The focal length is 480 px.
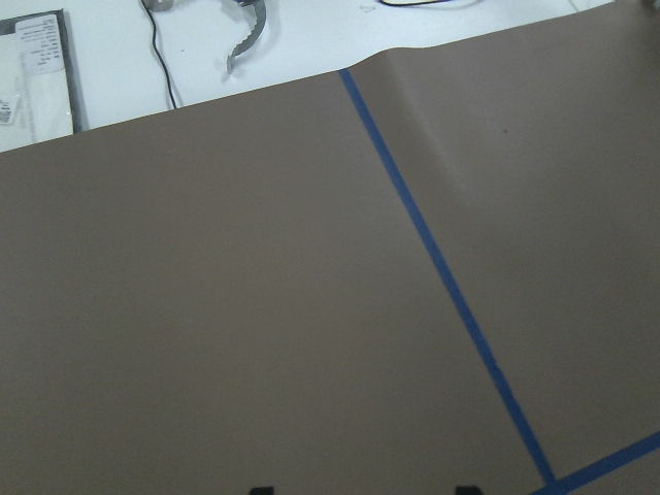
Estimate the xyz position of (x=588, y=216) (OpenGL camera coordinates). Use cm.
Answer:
(22.9, 3.0, -42.5)

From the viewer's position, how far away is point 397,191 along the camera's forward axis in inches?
16.59

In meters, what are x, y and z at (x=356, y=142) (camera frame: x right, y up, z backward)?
(0.023, 0.098, -0.437)

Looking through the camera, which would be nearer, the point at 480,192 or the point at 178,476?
the point at 178,476

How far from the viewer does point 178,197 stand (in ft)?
1.327

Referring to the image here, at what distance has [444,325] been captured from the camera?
378 millimetres

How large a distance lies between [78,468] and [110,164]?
0.239 m

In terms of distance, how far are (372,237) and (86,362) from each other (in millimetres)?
239

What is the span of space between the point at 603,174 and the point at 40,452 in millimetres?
510

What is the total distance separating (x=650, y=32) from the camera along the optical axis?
51.8cm

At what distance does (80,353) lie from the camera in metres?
0.352

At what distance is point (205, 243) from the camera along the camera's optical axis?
0.391m

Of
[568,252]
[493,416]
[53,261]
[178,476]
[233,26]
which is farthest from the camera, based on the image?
[233,26]

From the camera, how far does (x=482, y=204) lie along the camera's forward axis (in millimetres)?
422

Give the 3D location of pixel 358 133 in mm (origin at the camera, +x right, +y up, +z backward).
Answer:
(26, 107, -441)

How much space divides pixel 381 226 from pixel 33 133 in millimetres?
403

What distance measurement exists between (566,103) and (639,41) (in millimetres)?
133

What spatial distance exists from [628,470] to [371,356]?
0.202 m

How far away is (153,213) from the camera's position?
39.7 cm

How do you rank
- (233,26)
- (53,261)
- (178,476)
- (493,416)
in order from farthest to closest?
(233,26), (53,261), (493,416), (178,476)

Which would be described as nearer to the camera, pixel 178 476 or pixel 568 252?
pixel 178 476

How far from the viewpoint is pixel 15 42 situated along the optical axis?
1.874ft

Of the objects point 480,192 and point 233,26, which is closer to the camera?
point 480,192
